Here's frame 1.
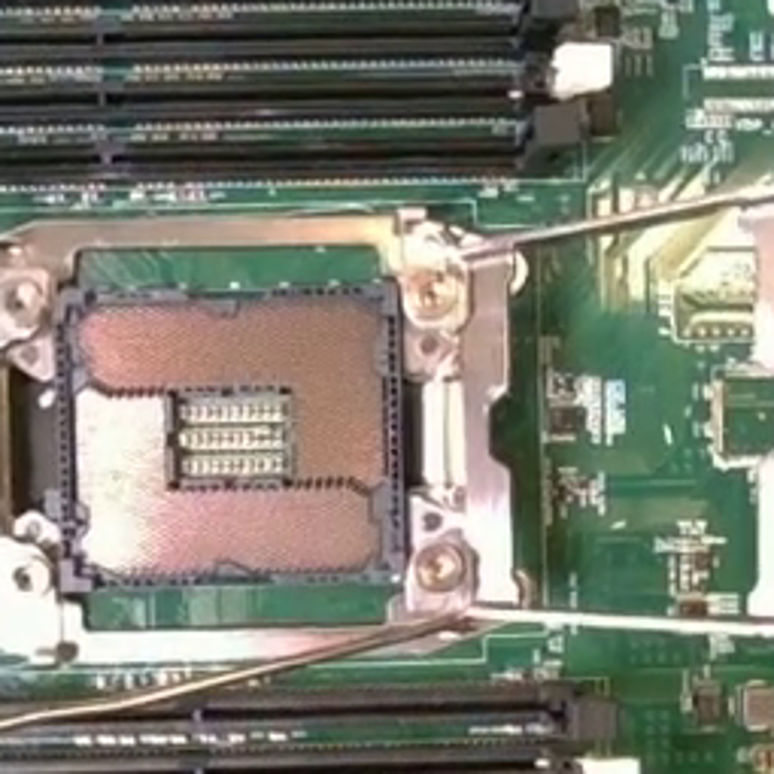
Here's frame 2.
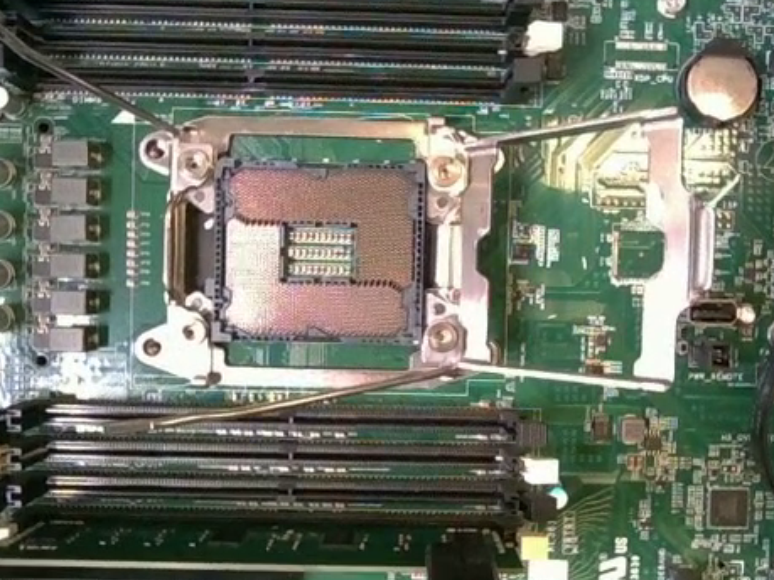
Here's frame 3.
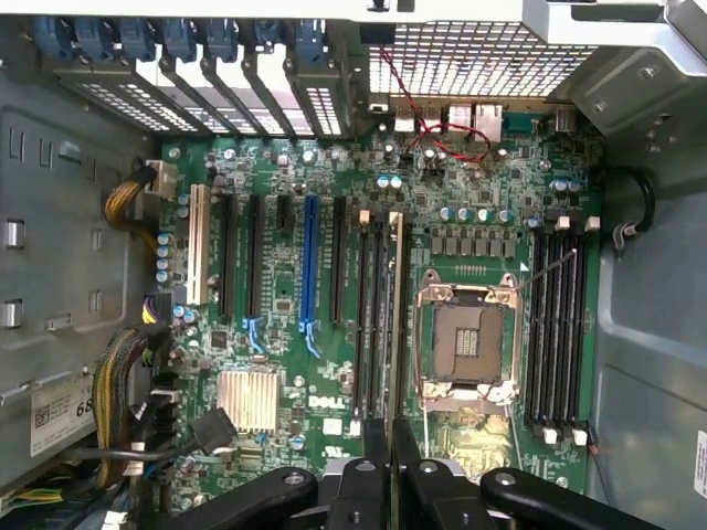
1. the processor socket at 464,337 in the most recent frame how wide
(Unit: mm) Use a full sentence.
From the image, the width of the processor socket at 464,337 in the most recent frame is estimated at 77 millimetres.
